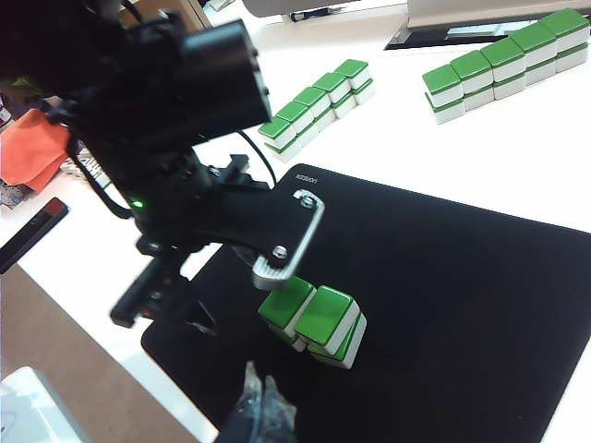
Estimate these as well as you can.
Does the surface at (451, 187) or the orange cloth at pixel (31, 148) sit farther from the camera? the orange cloth at pixel (31, 148)
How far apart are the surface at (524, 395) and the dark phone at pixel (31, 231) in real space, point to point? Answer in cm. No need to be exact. 77 cm
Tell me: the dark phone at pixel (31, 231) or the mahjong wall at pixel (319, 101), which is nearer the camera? the mahjong wall
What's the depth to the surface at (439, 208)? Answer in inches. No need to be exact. 16 in
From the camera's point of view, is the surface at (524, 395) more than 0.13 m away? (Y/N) Y
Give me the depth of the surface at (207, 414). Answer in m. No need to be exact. 0.36 m
